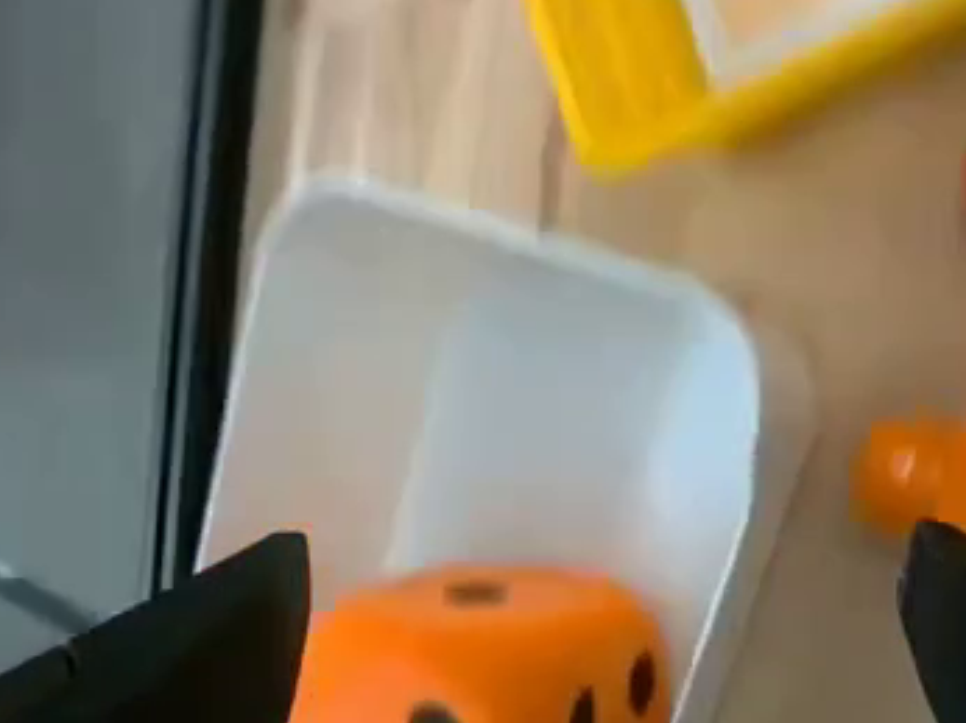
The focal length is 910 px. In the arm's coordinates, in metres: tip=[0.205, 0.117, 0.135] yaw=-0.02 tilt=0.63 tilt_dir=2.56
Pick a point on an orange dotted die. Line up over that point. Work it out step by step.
Orange dotted die: at (478, 721)
Going straight down, the gripper lands at: (846, 474)
Gap right in the picture ≈ -0.065 m
Gap up in the picture ≈ -0.053 m
Picture right, in the arm's axes = (cos(yaw), sin(yaw)) = (cos(-0.02), sin(-0.02)) = (1.000, -0.020)
Picture up, in the arm's axes = (-sin(yaw), cos(yaw)) = (0.020, 1.000)
Move = gap right · picture right + gap up · picture up = -0.065 · (1.000, -0.020) + (-0.053) · (0.020, 1.000) = (-0.066, -0.052) m
Target = tip + move = (0.205, 0.117) + (-0.066, -0.052) = (0.139, 0.065) m
Distance to move = √((-0.066)² + (-0.052)²) = 0.084 m
Lined up to begin with (within 0.02 m)? 0.084 ≥ 0.02, so no
